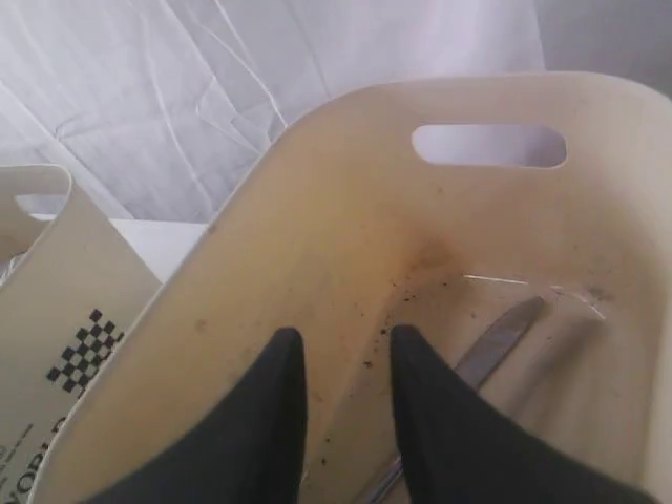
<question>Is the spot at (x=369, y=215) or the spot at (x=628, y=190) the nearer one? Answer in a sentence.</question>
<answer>Out of the spot at (x=369, y=215) and the spot at (x=628, y=190), closest to the camera is the spot at (x=628, y=190).</answer>
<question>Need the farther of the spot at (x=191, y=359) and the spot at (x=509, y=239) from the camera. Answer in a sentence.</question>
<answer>Looking at the spot at (x=191, y=359) and the spot at (x=509, y=239), the one further back is the spot at (x=509, y=239).</answer>
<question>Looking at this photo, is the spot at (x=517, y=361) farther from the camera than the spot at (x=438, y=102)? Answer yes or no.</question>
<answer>Yes.</answer>
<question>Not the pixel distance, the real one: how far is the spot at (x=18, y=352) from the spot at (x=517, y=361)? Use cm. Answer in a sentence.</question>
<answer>The direct distance between the spot at (x=18, y=352) and the spot at (x=517, y=361) works out to 27 cm.</answer>
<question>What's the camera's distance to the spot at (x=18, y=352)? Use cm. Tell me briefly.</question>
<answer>The camera depth at the spot at (x=18, y=352) is 26 cm.</answer>
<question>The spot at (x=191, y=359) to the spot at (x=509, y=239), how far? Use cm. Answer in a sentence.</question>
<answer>The Euclidean distance from the spot at (x=191, y=359) to the spot at (x=509, y=239) measures 20 cm.</answer>
